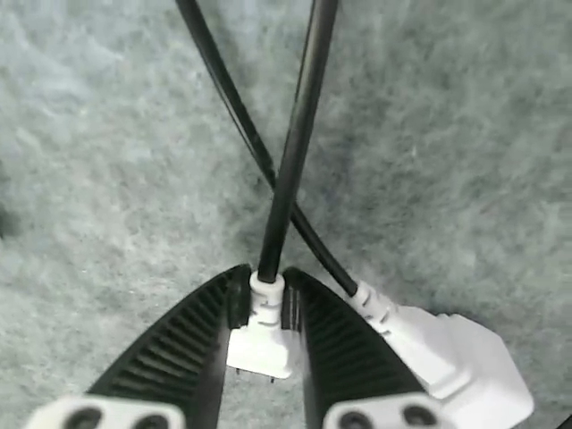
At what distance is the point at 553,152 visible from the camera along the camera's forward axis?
10.5 cm

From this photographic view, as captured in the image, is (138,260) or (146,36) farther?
(138,260)

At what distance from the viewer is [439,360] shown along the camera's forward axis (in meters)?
0.12

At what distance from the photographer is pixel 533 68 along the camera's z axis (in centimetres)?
9.6

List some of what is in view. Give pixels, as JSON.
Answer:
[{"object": "white two-prong plug", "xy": [260, 344]}]

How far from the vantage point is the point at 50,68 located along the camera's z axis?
10.5 cm

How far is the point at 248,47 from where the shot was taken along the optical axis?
99 millimetres

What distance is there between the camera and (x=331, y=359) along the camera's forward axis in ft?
0.30

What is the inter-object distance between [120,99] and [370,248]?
0.08m

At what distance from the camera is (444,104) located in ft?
0.33

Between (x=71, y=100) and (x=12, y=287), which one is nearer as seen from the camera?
(x=71, y=100)

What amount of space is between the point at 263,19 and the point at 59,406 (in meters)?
0.09

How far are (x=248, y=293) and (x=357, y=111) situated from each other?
0.189 ft

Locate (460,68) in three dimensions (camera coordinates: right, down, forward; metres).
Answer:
(0.042, -0.034, 0.096)

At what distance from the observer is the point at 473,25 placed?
0.302 ft

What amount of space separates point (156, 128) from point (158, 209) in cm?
2.5

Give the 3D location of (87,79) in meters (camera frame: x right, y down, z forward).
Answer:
(-0.050, -0.034, 0.105)
